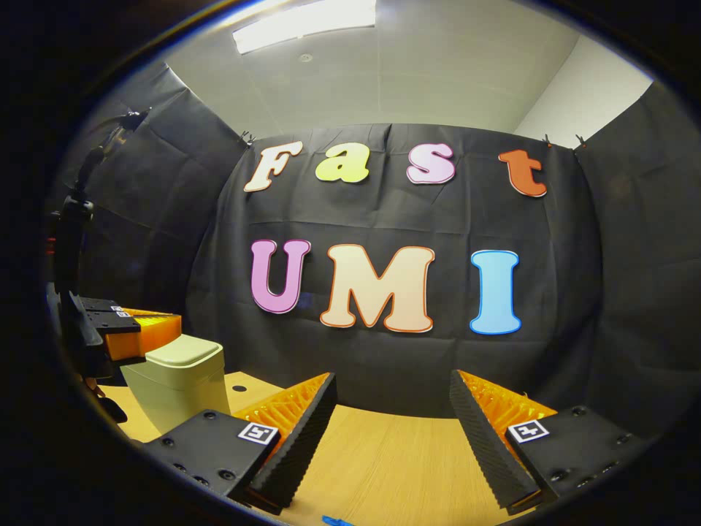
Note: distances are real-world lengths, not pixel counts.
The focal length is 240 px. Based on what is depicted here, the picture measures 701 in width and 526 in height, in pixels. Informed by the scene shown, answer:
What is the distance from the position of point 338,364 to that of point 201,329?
70.7 cm

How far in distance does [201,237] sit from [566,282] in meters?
1.54

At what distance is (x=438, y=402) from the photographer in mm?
580

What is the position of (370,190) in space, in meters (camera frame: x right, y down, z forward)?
(0.067, -0.308, 0.857)

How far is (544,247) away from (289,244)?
88.9 cm

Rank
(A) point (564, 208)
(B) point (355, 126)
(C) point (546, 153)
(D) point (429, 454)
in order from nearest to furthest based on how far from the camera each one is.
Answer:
(D) point (429, 454) < (A) point (564, 208) < (C) point (546, 153) < (B) point (355, 126)

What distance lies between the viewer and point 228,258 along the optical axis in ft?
3.16

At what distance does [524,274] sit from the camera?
58.7 cm

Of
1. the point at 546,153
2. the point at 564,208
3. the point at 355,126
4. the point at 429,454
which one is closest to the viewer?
the point at 429,454

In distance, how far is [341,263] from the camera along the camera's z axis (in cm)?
79.6

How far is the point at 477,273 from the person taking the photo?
638 millimetres

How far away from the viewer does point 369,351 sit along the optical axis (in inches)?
27.04

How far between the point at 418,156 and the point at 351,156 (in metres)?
0.27

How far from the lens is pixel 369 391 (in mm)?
663

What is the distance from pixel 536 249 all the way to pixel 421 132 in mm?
732

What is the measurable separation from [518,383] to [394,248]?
2.079ft

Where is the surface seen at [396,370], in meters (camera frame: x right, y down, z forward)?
(0.129, 0.362, 0.645)

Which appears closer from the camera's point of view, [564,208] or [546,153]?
[564,208]

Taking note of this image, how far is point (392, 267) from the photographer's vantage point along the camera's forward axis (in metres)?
0.73

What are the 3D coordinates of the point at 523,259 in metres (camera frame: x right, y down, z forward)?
(0.527, -0.026, 0.602)

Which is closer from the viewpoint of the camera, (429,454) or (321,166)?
(429,454)

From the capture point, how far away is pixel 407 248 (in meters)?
0.74
